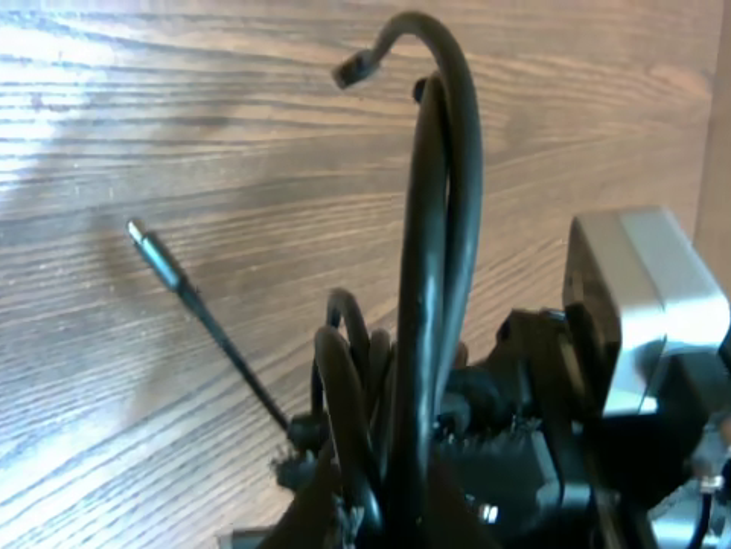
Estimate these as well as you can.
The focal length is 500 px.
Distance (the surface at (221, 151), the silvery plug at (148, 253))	6.0 cm
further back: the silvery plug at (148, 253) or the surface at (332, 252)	the surface at (332, 252)
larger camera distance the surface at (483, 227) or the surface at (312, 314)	the surface at (483, 227)
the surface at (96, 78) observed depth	20.7 cm
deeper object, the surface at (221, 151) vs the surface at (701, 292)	the surface at (221, 151)
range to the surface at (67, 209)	21.0 cm
